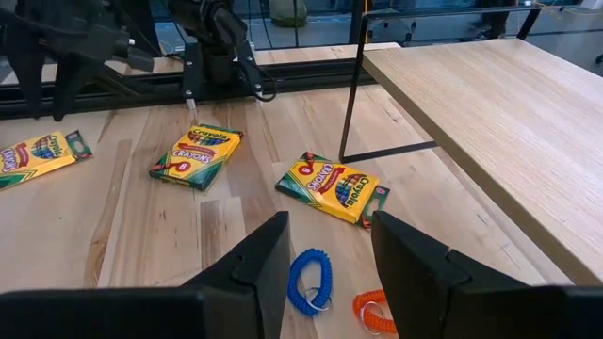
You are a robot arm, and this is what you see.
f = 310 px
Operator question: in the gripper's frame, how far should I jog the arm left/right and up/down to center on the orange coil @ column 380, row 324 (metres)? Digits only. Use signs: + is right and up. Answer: (0.044, -0.144)
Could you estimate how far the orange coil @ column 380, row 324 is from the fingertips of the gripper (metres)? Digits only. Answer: 0.174
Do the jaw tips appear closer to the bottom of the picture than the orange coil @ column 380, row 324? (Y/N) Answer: N
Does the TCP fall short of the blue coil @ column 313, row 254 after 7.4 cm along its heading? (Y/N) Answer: Y
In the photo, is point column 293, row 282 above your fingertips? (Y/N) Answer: N
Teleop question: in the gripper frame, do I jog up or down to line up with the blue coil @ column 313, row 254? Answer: down
